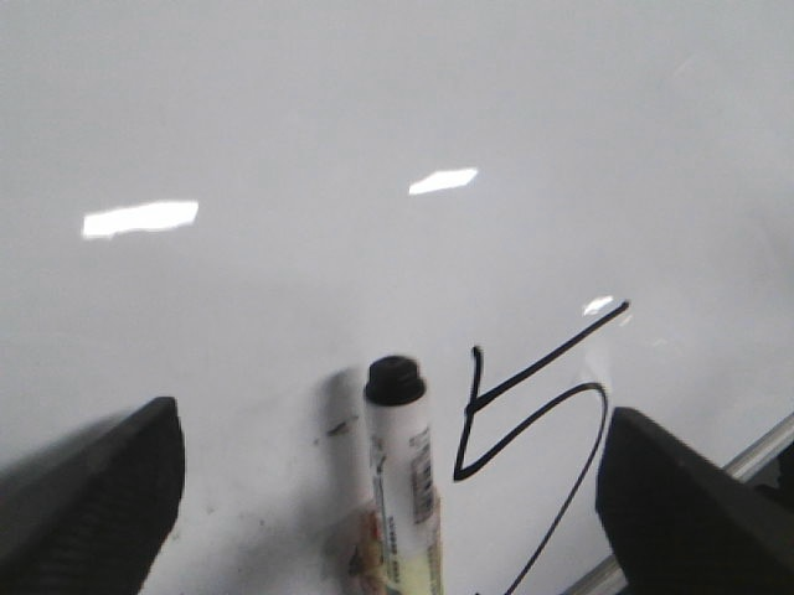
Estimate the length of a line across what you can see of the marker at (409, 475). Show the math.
Real size ~ 1.6 cm
Edge pixels: (372, 479), (432, 473)
Size in pixels = sqrt((432 - 372)**2 + (479 - 473)**2) = 60 px
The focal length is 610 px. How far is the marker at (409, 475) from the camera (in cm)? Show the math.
Depth = focal length * real size / size in pixels = 610 * 1.6 / 60 = 16.3 cm
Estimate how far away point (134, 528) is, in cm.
9.3
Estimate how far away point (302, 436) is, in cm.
16.7
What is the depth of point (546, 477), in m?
0.25
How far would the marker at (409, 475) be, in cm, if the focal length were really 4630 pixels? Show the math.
Depth = focal length * real size / size in pixels = 4630 * 1.6 / 60 = 123.5 cm
